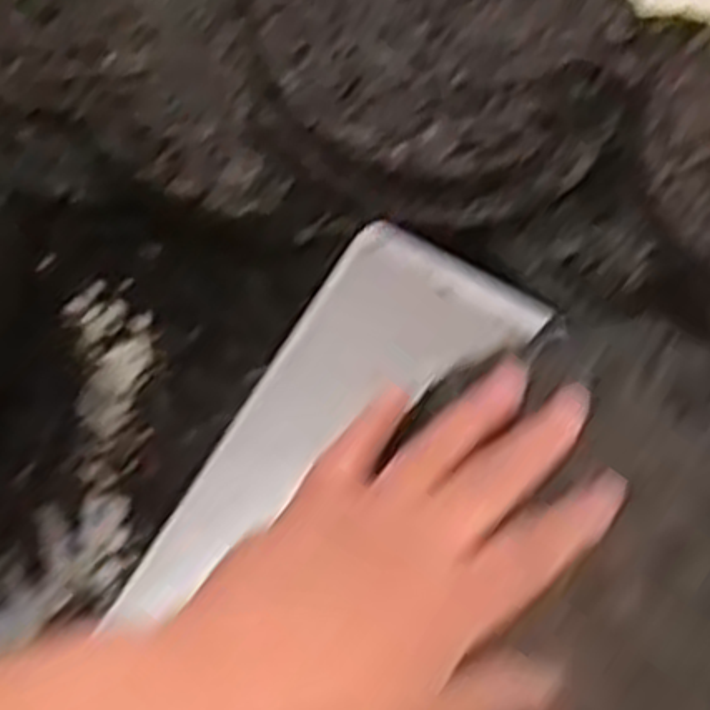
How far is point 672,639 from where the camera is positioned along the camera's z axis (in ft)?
1.33

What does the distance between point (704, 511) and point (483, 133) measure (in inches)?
9.98

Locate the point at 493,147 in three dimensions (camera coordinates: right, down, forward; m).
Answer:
(0.068, -0.102, 0.609)

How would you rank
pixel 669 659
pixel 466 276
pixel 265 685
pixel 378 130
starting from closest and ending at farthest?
pixel 265 685
pixel 669 659
pixel 466 276
pixel 378 130

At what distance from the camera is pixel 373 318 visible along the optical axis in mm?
482

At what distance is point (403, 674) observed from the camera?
371 mm

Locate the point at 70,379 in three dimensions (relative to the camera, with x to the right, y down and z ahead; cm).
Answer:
(-14.8, 1.3, 66.6)

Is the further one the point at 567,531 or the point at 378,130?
the point at 378,130

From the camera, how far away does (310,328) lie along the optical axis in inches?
18.92

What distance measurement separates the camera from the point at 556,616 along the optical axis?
1.335 ft

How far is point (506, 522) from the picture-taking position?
0.41m

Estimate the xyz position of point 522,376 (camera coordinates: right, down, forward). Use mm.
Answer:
(60, 8, 442)

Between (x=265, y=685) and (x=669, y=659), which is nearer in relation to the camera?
(x=265, y=685)

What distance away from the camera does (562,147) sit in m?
0.64

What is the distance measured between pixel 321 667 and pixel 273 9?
0.39 m

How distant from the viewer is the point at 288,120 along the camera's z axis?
623 millimetres

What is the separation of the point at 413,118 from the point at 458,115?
0.88 inches

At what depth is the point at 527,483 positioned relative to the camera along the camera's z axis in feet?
1.37

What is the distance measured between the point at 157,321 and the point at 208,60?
5.58 inches

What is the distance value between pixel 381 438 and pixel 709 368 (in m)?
0.12

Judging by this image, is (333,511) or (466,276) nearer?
(333,511)

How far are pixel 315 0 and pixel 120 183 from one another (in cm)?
13.7

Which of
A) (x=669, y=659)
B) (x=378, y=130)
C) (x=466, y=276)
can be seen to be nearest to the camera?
(x=669, y=659)
